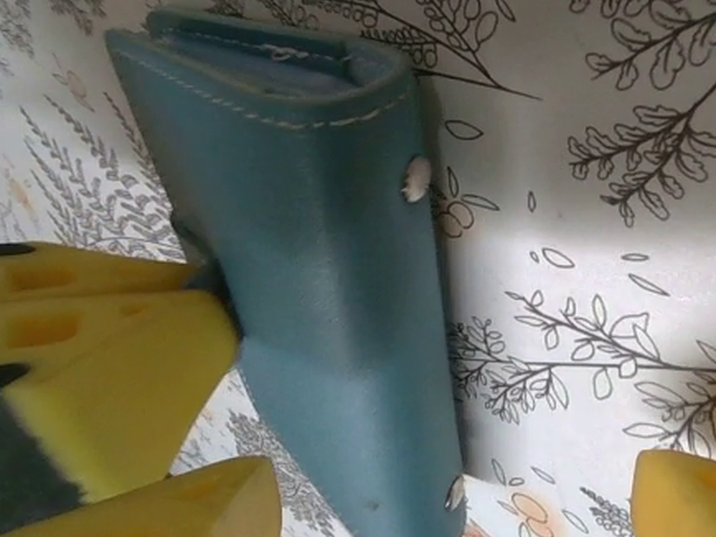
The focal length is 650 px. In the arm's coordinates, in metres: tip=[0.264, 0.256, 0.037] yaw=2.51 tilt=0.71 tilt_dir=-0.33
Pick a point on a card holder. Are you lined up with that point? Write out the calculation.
Card holder: at (329, 270)
Going straight down, the gripper lands at: (554, 371)
Error right in the picture ≈ -0.024 m
Error up in the picture ≈ 0.026 m
Picture right, in the arm's axes = (cos(yaw), sin(yaw)) = (cos(2.51), sin(2.51)) = (-0.807, 0.590)
Picture up, in the arm's axes = (-sin(yaw), cos(yaw)) = (-0.590, -0.807)
Move = error right × picture right + error up × picture up = -0.024 × (-0.807, 0.590) + 0.026 × (-0.590, -0.807) = (0.004, -0.035) m
New position = tip + move = (0.264, 0.256) + (0.004, -0.035) = (0.268, 0.221) m
Distance to move = √(0.004² + (-0.035)²) = 0.035 m
Lined up (within 0.02 m)? 0.035 ≥ 0.02, so no
